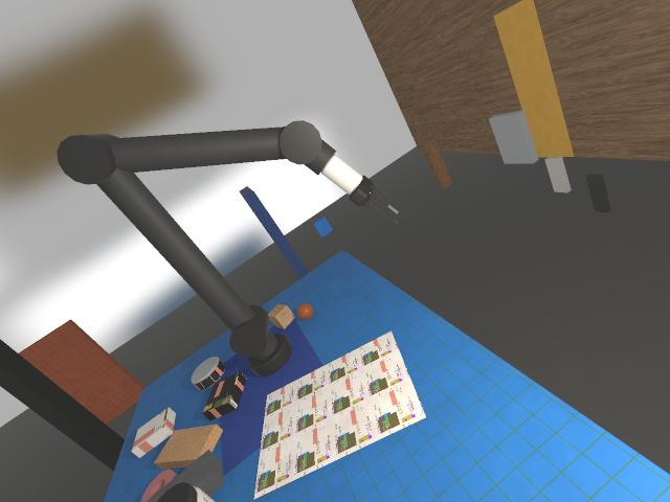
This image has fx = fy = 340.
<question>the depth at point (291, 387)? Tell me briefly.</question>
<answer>I'd say 0.697 m.</answer>
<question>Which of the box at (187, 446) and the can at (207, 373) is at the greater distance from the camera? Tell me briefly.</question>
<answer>I'd go with the can.</answer>
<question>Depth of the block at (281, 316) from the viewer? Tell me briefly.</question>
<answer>That's 0.905 m.</answer>
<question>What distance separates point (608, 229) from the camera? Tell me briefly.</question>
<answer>About 1.898 m from the camera.</answer>
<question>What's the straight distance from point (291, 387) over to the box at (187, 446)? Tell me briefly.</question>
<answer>Around 0.232 m, point to point.</answer>
